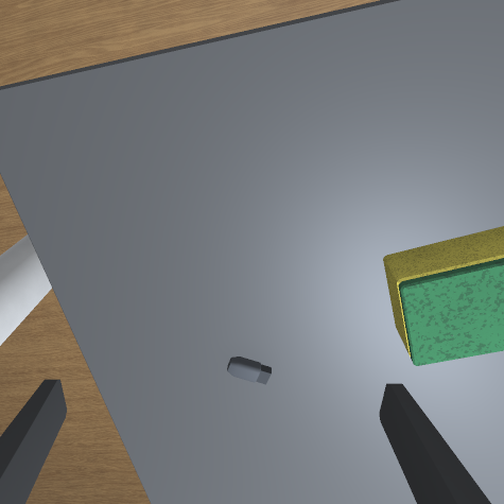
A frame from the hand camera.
What's the left-right separation from the fingertips to the sponge at (456, 296)? Approximately 12.9 centimeters to the right.
Please estimate how far the plug at (248, 369) lies ahead of the gripper tips along its pointing axis. 14.5 centimeters more.
How much more must the gripper move forward for its fingers to be level with the sponge at (456, 296)? 10.2 centimeters from the fingertips.
